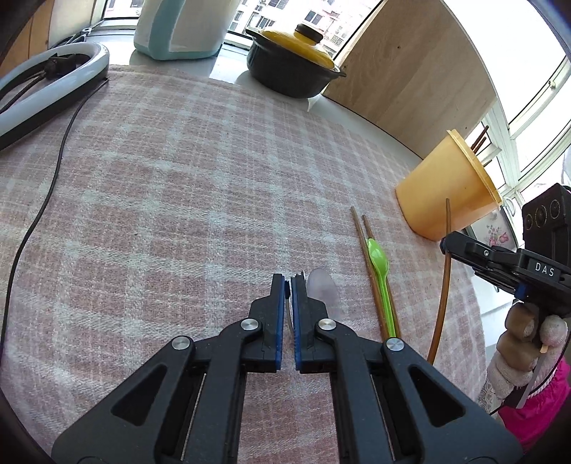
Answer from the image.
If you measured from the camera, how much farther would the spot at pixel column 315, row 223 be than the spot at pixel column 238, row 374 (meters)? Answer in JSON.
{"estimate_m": 0.138}
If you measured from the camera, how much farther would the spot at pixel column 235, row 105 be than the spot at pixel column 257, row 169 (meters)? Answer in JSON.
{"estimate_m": 0.040}
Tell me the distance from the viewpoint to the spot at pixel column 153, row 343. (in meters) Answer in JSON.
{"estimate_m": 0.089}
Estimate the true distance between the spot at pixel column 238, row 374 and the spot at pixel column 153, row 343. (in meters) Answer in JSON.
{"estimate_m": 0.069}
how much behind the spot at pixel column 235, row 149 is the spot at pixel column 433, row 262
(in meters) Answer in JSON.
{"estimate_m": 0.088}
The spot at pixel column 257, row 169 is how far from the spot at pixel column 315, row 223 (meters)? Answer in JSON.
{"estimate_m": 0.070}
